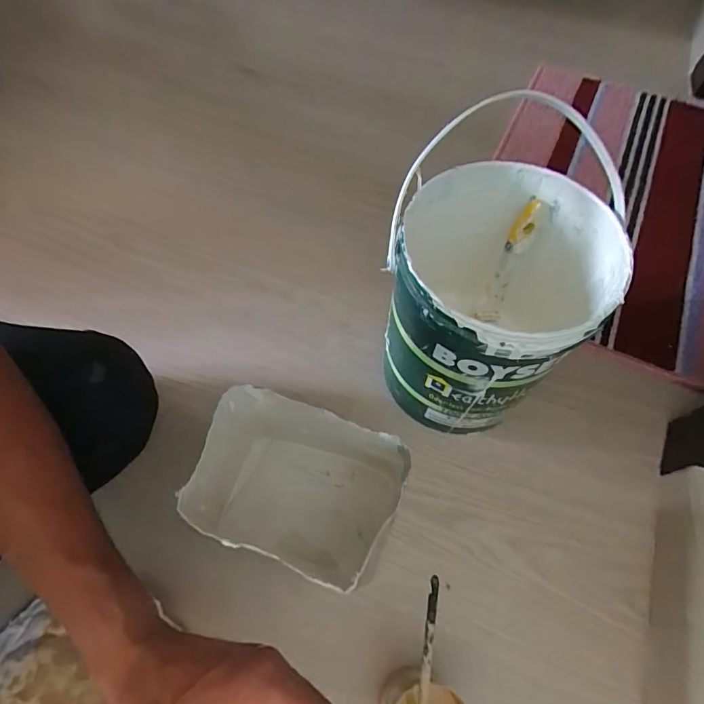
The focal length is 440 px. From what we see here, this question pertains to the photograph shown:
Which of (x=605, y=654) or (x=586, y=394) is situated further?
(x=586, y=394)

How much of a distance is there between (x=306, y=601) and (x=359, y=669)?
0.227 ft

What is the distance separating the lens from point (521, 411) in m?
0.48

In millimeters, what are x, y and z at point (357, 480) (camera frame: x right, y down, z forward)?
(6, 125, 428)

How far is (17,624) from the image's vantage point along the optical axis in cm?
37.5

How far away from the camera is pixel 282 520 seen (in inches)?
16.83

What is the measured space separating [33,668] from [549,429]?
51.4cm

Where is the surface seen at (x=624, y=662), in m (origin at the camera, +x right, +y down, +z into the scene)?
(0.234, 0.266, 0.375)

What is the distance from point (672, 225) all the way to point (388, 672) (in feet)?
2.08

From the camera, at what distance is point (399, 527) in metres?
0.42

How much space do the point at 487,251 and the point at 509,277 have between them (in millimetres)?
40

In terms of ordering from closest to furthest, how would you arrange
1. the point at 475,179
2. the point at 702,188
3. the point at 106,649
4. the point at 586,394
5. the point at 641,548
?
the point at 106,649, the point at 475,179, the point at 641,548, the point at 586,394, the point at 702,188

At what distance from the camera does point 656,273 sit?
21.50 inches

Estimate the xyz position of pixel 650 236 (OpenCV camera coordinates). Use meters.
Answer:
(0.400, -0.155, 0.587)

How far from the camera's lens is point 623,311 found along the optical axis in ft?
1.70

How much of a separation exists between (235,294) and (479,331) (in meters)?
0.37

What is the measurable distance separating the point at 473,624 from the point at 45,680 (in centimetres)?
35.4

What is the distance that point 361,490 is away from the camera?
16.70 inches

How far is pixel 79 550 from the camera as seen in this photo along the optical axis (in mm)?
276

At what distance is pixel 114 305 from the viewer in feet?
1.81

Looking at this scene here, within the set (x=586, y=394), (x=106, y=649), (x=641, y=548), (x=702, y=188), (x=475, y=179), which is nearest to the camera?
(x=106, y=649)

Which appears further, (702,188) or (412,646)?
(702,188)
